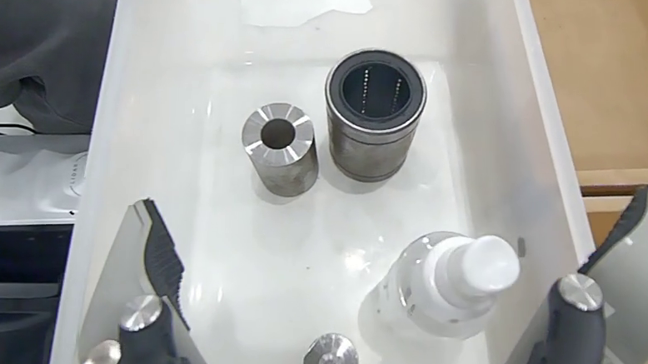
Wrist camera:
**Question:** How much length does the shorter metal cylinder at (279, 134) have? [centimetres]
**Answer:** 5.5 cm

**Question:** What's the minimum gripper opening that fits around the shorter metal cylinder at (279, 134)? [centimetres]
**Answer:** 3.5 cm

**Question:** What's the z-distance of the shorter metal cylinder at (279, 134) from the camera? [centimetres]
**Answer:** 22.1 cm

